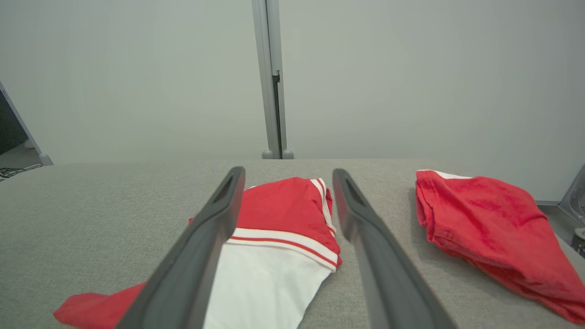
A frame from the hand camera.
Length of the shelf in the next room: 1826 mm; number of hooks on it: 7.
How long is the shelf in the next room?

1826 mm

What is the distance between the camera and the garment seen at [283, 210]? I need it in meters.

Around 0.251 m.

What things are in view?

Two gripper fingers, a red and white garment, another red cloth, a grey surface, and pale panels with a metal post.

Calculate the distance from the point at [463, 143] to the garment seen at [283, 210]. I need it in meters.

Around 0.698 m.

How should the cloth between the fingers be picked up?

Pinch a fold and lift gently

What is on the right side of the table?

A crumpled red cloth, likely clothing

